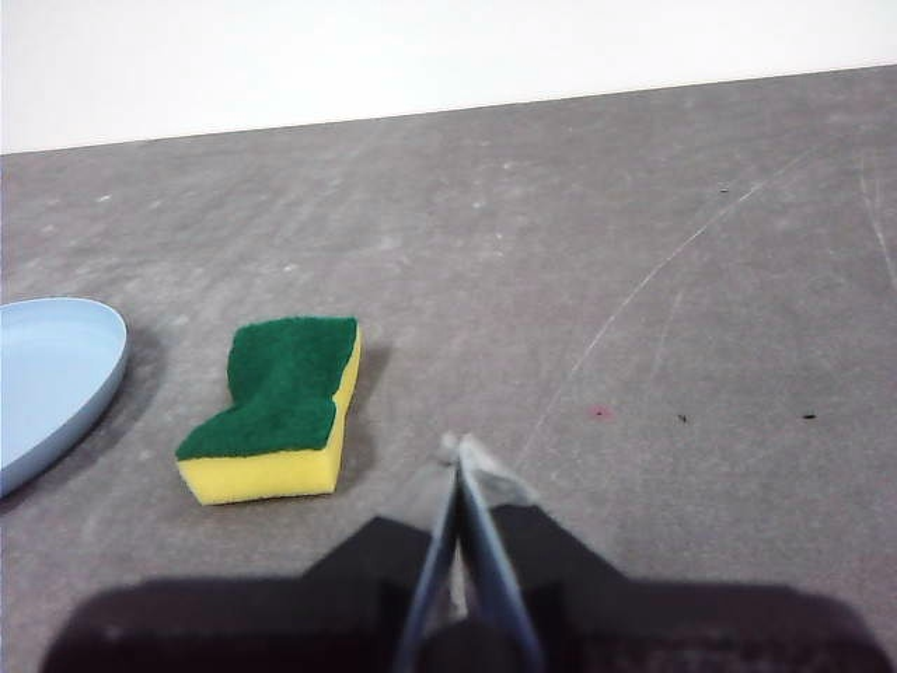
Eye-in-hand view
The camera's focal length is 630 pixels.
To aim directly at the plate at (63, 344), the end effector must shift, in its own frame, down.
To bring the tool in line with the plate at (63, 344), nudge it left.
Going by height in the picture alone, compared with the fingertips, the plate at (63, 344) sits higher.
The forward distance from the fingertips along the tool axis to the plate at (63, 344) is 26.7 cm.
